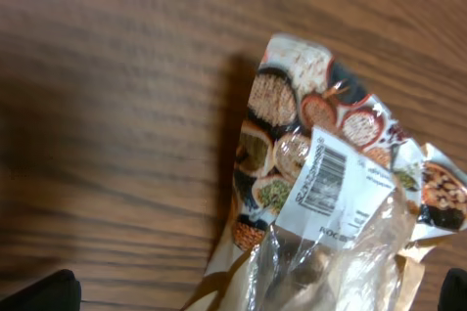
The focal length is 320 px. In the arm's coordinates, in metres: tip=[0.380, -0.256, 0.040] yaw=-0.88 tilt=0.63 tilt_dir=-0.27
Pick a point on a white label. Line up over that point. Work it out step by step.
White label: pixel (343, 186)
Going straight down, the gripper lands at: (191, 245)
Gap right in the picture ≈ 0.048 m
Gap up in the picture ≈ 0.027 m
Picture right, in the arm's axes = (cos(yaw), sin(yaw)) = (cos(-0.88), sin(-0.88)) = (0.637, -0.771)
Picture up, in the arm's axes = (-sin(yaw), cos(yaw)) = (0.771, 0.637)
Move = gap right × picture right + gap up × picture up = 0.048 × (0.637, -0.771) + 0.027 × (0.771, 0.637) = (0.051, -0.020) m
Target = tip + move = (0.380, -0.256) + (0.051, -0.020) = (0.431, -0.276) m
Length of the move = √(0.051² + (-0.020)²) = 0.055 m
Lined up before the move (within 0.02 m)? 0.055 ≥ 0.02, so no
